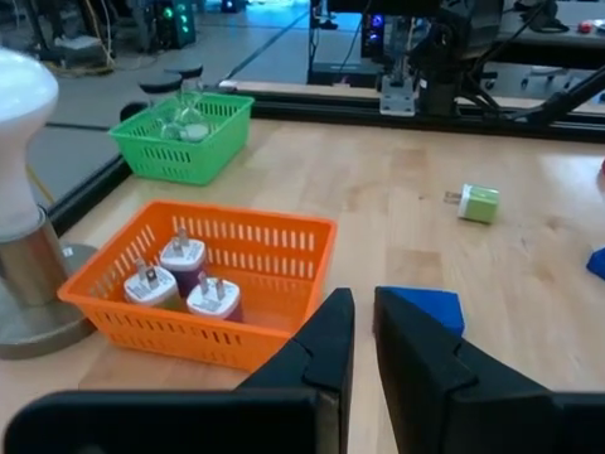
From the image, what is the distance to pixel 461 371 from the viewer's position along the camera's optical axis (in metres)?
0.06

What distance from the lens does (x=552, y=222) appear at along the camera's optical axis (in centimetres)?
39.0

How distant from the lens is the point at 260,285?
0.32 metres

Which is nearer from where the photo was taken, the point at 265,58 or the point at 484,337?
the point at 484,337

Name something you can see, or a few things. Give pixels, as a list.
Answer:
- blue block (429,309)

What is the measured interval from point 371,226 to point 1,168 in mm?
282

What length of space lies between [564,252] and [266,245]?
26.4cm

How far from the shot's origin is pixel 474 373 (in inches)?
2.41

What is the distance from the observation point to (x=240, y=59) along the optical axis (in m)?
3.56

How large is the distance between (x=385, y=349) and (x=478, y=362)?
1.13 inches

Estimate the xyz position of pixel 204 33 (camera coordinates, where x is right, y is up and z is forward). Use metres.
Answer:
(-1.032, 2.053, 4.388)

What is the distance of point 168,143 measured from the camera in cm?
42.3

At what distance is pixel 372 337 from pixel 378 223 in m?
0.14

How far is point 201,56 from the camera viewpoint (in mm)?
3693

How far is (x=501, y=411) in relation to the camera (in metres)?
0.04

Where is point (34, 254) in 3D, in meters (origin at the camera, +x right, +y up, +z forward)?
(-0.168, -0.017, 0.264)

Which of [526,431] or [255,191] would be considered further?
[255,191]

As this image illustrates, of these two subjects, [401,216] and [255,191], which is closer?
[401,216]
